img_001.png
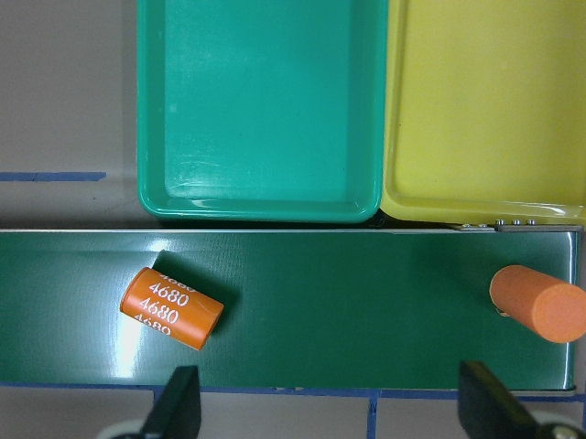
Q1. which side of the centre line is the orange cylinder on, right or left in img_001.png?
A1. Left.

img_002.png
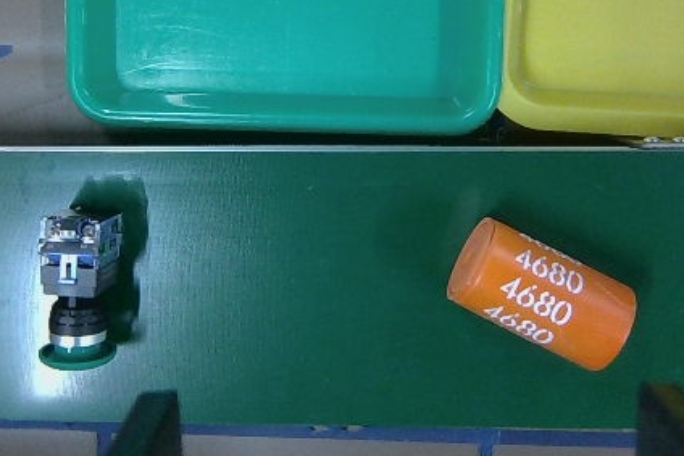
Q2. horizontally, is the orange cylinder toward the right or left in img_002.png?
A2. Right.

